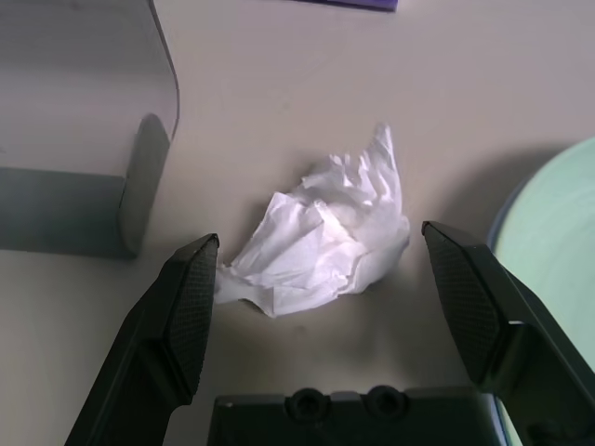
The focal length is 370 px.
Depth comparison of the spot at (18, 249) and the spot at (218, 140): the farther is the spot at (218, 140).
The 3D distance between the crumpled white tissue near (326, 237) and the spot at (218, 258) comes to 45 mm.
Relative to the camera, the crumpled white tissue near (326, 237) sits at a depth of 130 mm.
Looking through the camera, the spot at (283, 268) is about 126 mm away.
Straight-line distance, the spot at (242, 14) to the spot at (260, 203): 132 mm.
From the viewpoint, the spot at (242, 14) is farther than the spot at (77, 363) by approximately 94 mm.
